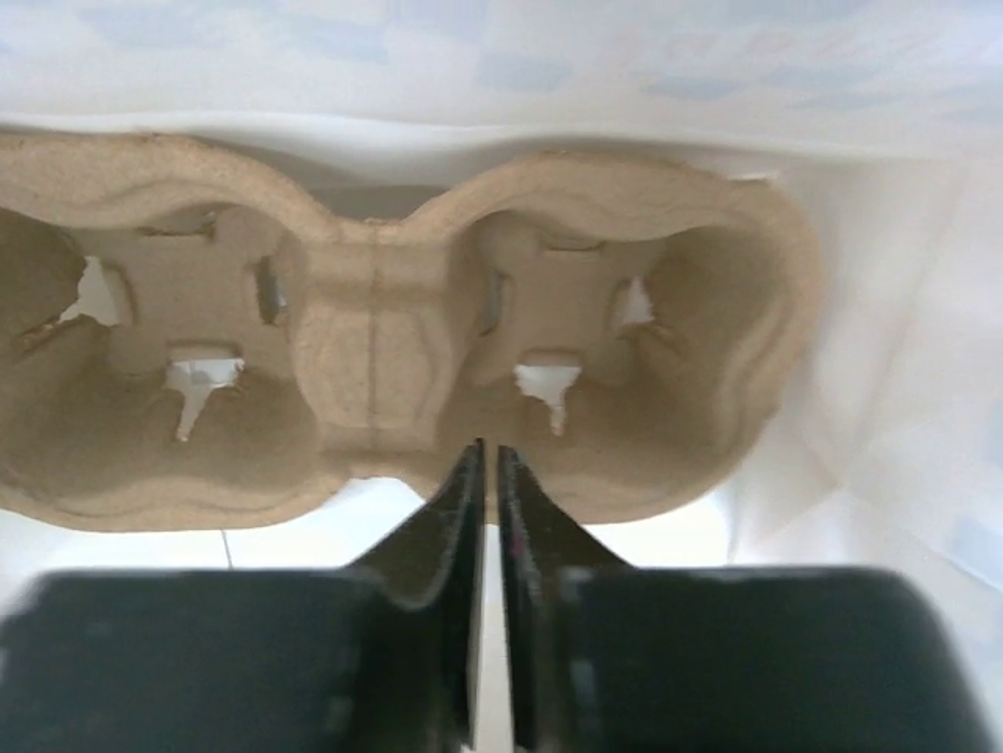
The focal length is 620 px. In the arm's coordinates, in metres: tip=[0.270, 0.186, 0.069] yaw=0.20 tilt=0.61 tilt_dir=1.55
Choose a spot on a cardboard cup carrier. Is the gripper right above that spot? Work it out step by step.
Cardboard cup carrier: at (391, 392)
Spot straight below the gripper: (471, 406)
Gap right in the image: about -0.023 m
Gap up in the image: about 0.014 m
Image right, in the arm's axes = (cos(yaw), sin(yaw)) = (cos(0.20), sin(0.20)) = (0.980, 0.199)
Image up, in the arm's axes = (-sin(yaw), cos(yaw)) = (-0.199, 0.980)
Move = gap right * image right + gap up * image up = -0.023 * (0.980, 0.199) + 0.014 * (-0.199, 0.980) = (-0.025, 0.009) m
Goal = tip + move = (0.270, 0.186) + (-0.025, 0.009) = (0.245, 0.195) m
Distance to move = sqrt((-0.025)^2 + 0.009^2) = 0.027 m
Lined up (within 0.02 m)? 0.027 >= 0.02, so no
